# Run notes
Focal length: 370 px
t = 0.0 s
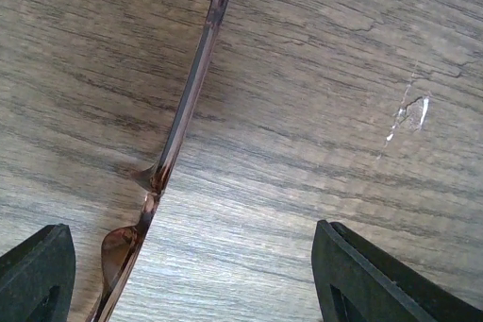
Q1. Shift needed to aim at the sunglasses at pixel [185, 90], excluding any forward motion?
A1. 0.3 centimeters to the left, then 2.2 centimeters up

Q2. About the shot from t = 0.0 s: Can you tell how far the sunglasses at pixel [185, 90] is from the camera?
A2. 13.2 centimeters

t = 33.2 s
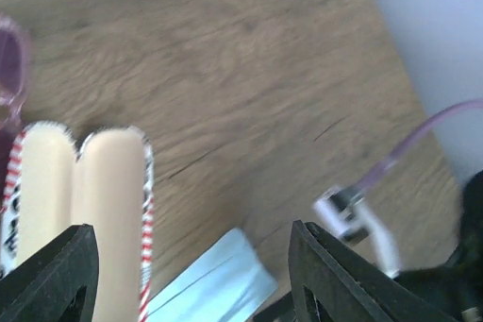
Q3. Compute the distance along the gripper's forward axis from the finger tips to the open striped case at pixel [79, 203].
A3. 16.5 centimeters

